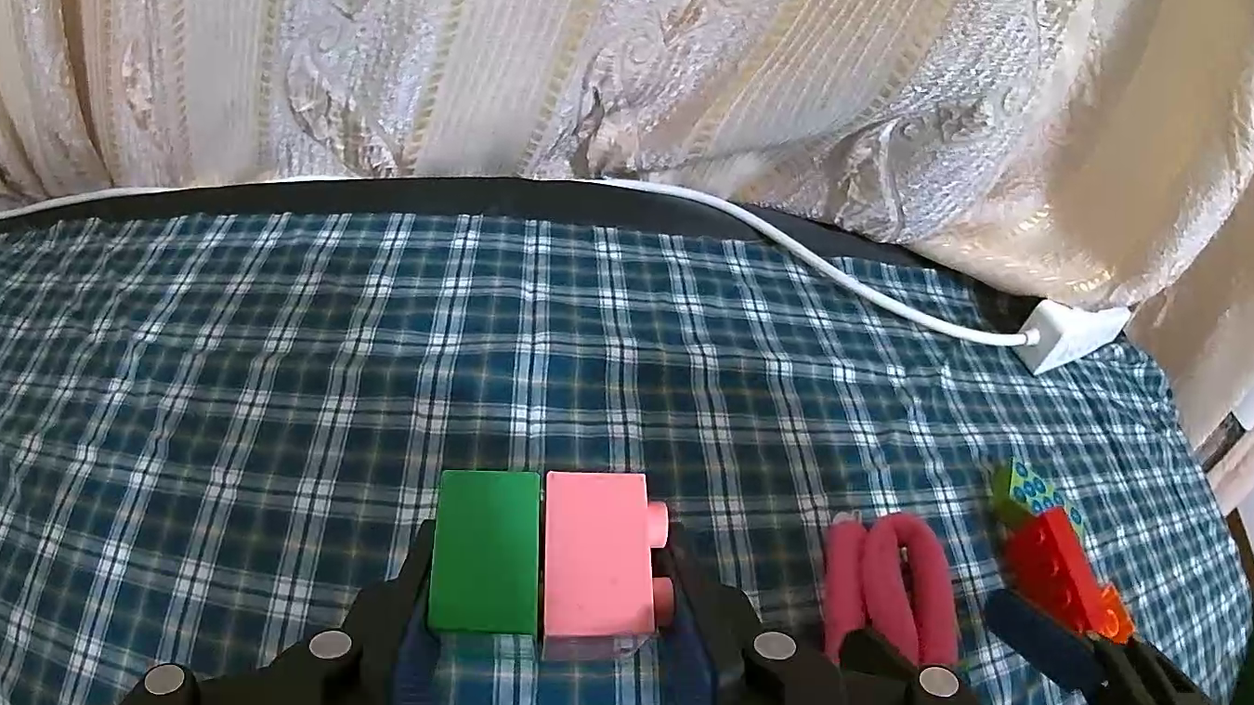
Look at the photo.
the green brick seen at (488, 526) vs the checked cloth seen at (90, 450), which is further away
checked cloth

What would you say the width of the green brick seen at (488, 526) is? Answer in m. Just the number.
0.019

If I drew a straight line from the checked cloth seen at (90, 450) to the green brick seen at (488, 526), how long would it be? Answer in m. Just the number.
0.207

